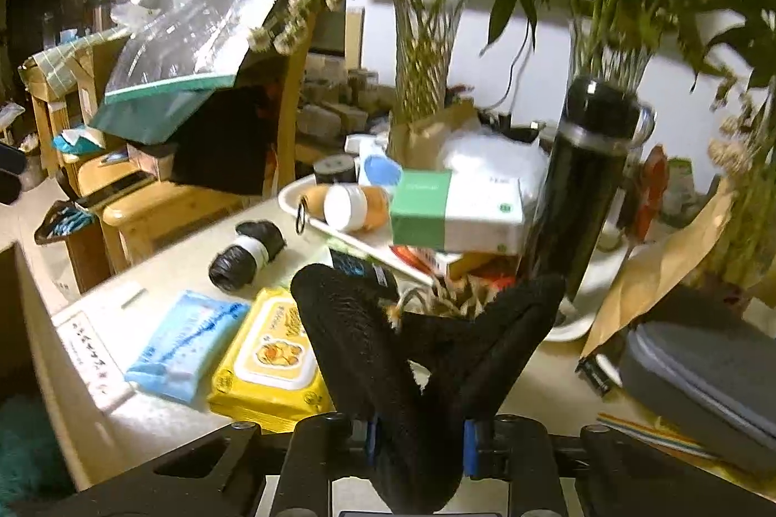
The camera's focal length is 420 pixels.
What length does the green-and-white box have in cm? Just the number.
13.1
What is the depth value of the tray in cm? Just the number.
50.0
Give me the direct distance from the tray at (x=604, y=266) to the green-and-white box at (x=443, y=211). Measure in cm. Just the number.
23.9
